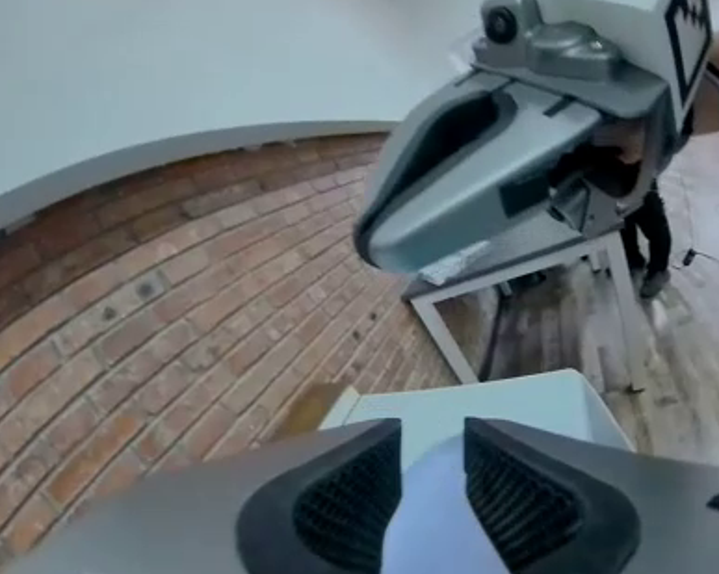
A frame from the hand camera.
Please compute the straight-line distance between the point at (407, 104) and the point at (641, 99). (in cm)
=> 175cm
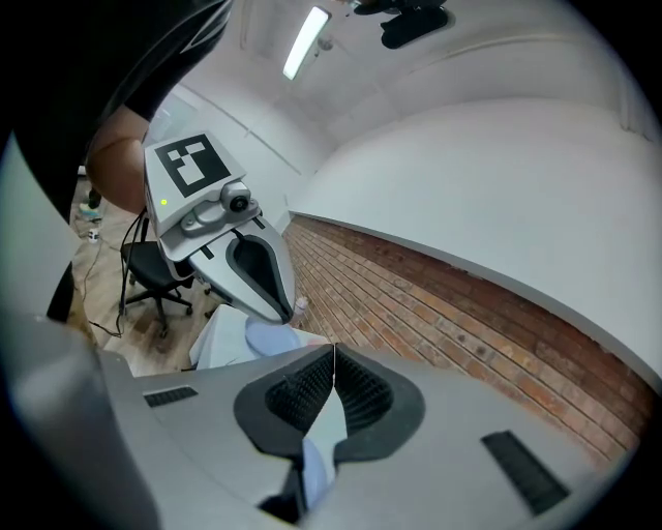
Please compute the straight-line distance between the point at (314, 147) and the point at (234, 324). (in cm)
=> 364cm
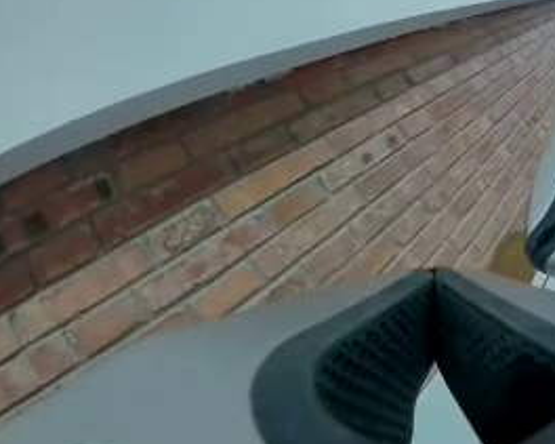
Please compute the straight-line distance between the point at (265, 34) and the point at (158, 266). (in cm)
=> 41cm
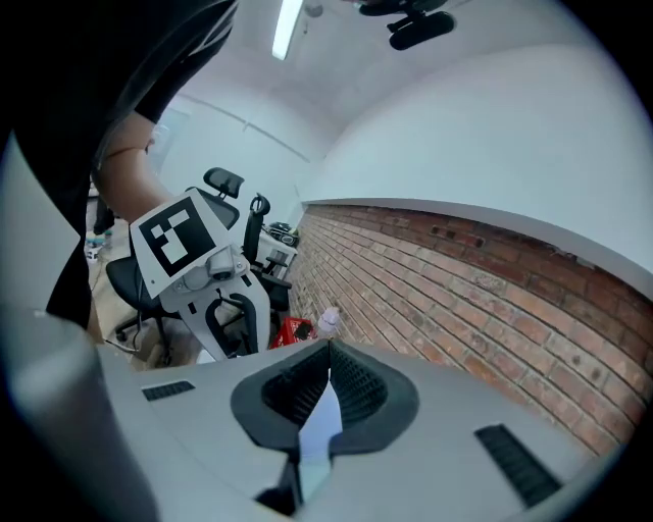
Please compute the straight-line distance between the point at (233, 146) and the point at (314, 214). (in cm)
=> 196cm
